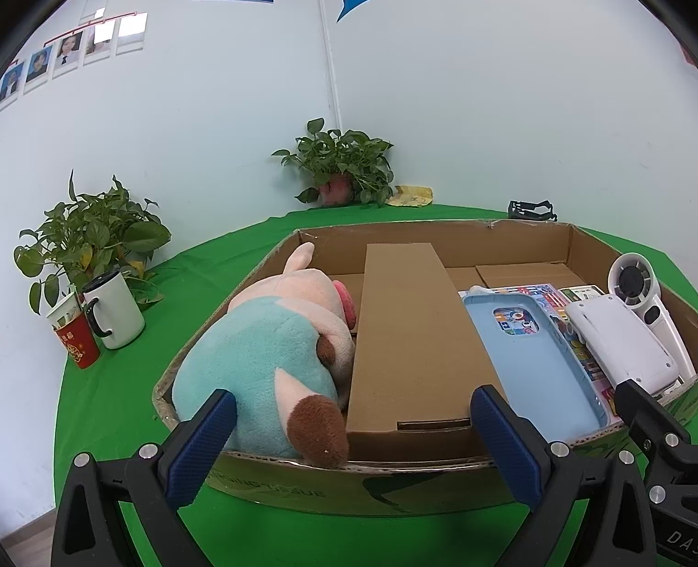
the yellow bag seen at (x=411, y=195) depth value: 39.5 inches
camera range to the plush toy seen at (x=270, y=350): 4.9 inches
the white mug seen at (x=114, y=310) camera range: 11.4 inches
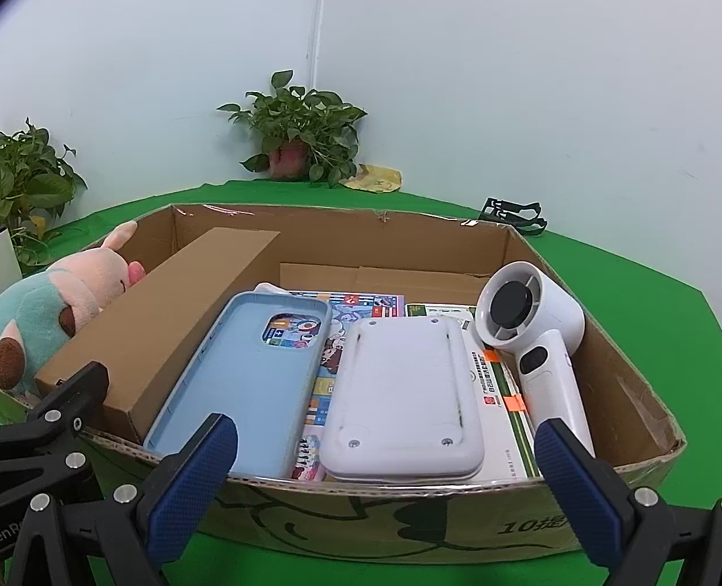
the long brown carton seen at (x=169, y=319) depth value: 7.7 inches
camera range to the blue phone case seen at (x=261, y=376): 7.4 inches
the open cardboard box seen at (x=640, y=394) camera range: 4.9 inches
